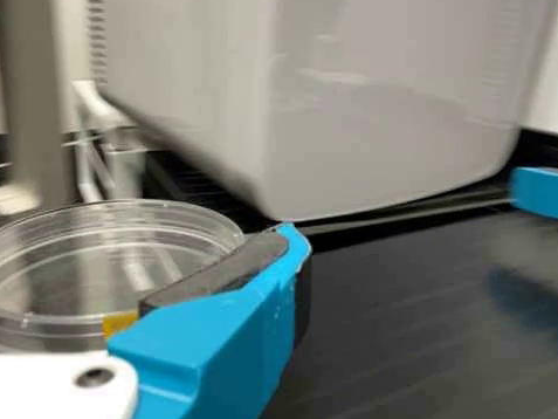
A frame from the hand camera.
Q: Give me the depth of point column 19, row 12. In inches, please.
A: From the lens, point column 19, row 12 is about 10.5 in away.
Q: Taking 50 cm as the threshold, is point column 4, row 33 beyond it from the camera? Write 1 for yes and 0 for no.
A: 0
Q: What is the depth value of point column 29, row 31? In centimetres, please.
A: From the viewpoint of this photo, point column 29, row 31 is 27.2 cm away.
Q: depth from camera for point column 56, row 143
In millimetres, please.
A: Relative to the camera, point column 56, row 143 sits at a depth of 306 mm.
